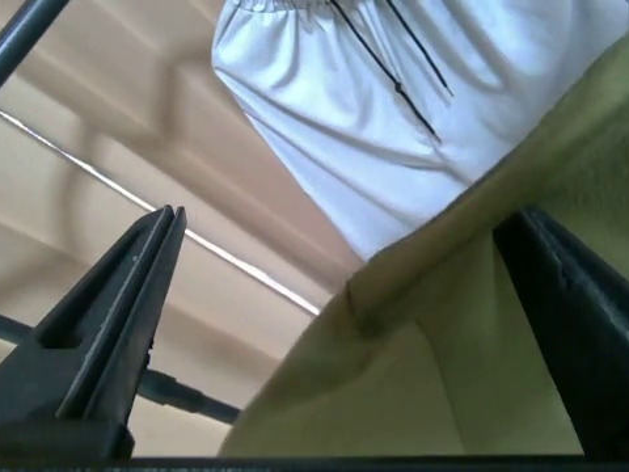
From the viewpoint of this photo, the surface at (536, 97) is 58.3 cm away.
Comparing how far the surface at (270, 209) and the surface at (247, 138) are from the camera, the farther is the surface at (270, 209).
The estimated depth of the surface at (195, 59) from the camera is 59.9 cm.
A string stretched from the surface at (247, 138) to the surface at (195, 59) would measure 13.7 cm.
